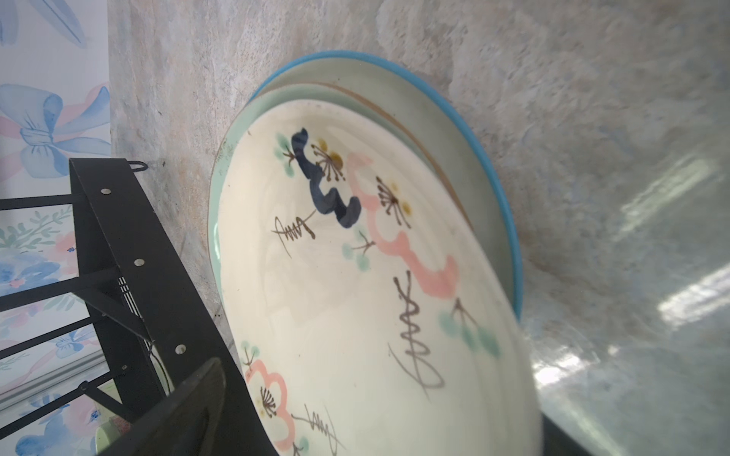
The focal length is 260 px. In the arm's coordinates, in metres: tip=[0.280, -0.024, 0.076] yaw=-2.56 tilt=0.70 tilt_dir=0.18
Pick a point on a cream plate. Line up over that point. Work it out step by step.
Cream plate: pixel (381, 345)
Where the gripper would land: (375, 339)
Offset right in the picture ≈ 0.003 m
Offset up in the picture ≈ -0.002 m
Picture right, in the arm's axes = (cos(yaw), sin(yaw)) = (cos(-2.56), sin(-2.56)) = (-0.836, -0.549)
Picture up, in the arm's axes = (-sin(yaw), cos(yaw)) = (0.549, -0.836)
Move = offset right × picture right + offset up × picture up = 0.003 × (-0.836, -0.549) + (-0.002) × (0.549, -0.836) = (-0.004, 0.000) m
New position = tip + move = (0.280, -0.024) + (-0.004, 0.000) = (0.276, -0.024) m
Length of the move = √((-0.004)² + 0.000²) = 0.004 m
Already lined up (within 0.02 m)? 0.004 < 0.02, so yes
